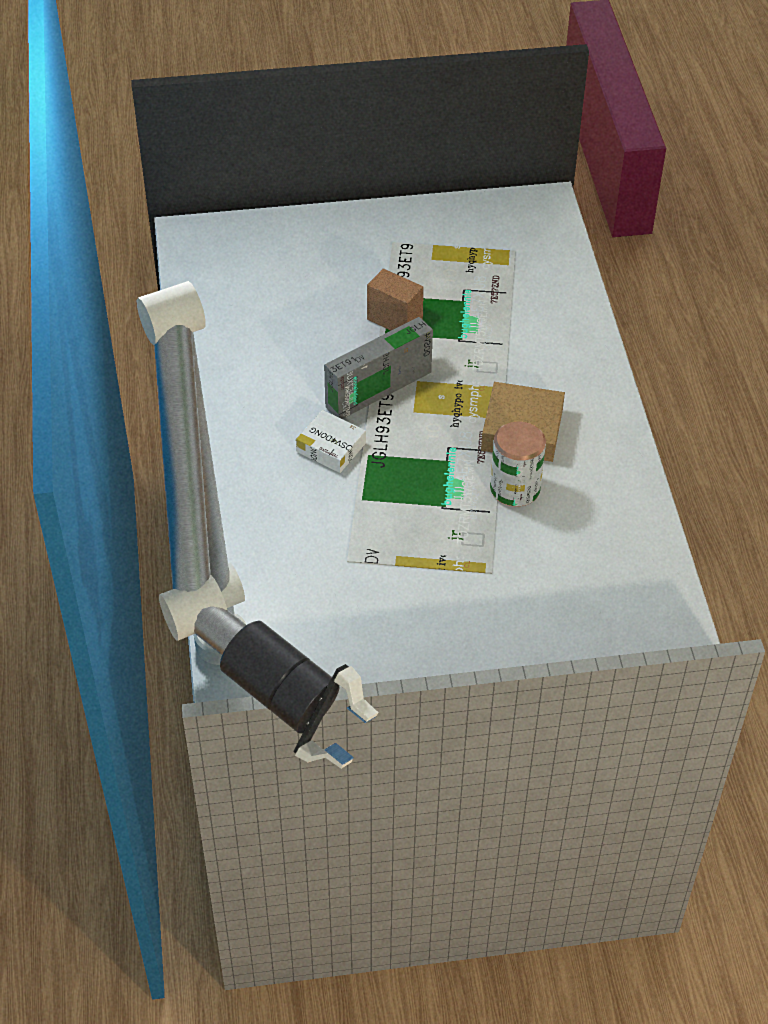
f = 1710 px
Depth of the surface at <398, 336> from the viewer? I need it in cm. Use a full sentence.
Answer:
The camera sees the surface at <398, 336> at a depth of 257 centimeters.
So how far is the box at <393, 300> from the surface at <197, 613>? I need it in cm. Use a full sentence.
Answer:
The box at <393, 300> and the surface at <197, 613> are 94 centimeters apart.
is the box at <393, 300> further away than 400 centimeters from cam
Answer:
No
Pick the nearer of the surface at <163, 125> and the surface at <357, 793>. Use a full sentence.
Answer:
The nearer to the camera, of the surface at <163, 125> and the surface at <357, 793>, is the surface at <357, 793>.
Of the surface at <197, 613> and the surface at <311, 442>, which lies nearer to the camera? Use a full sentence.
Answer:
Comparing the surface at <197, 613> with the surface at <311, 442>, the nearer to the camera is the surface at <197, 613>.
I want to know how far the surface at <390, 375> is from the camera. I need it in cm. Use a full sentence.
Answer:
Measured from the camera, the surface at <390, 375> is 260 centimeters away.
Give the depth of the surface at <424, 354> relative to the camera. I need it in cm. Tell me briefly.
Answer:
The surface at <424, 354> is at a depth of 261 centimeters.
distance the surface at <357, 793> and the surface at <163, 125>
I need it in cm. Use a full sentence.
Answer:
Taking depth into account, the surface at <357, 793> and the surface at <163, 125> are 116 centimeters apart.
